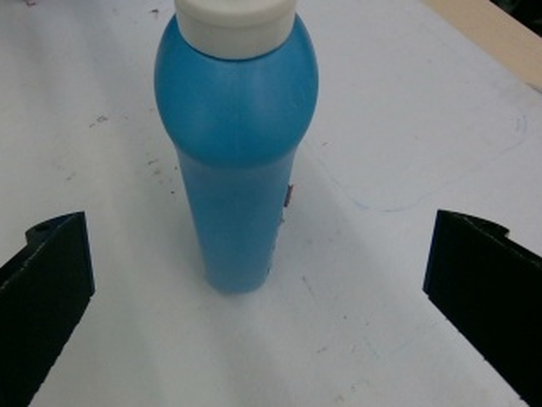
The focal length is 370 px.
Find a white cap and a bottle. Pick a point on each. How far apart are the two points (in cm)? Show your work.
White cap: pixel (232, 29), depth ≈ 8.8 cm
Bottle: pixel (234, 70), depth ≈ 9.8 cm
Difference across the image ≈ 0.6 cm
Depth difference = 9.8 - 8.8 = 1.0 cm
Total distance = √(difference across the image² + depth difference²) = √(0.6² + 1.0²) = 1.2 cm
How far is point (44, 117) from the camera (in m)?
0.314
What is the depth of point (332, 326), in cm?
22.8
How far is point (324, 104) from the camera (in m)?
0.312
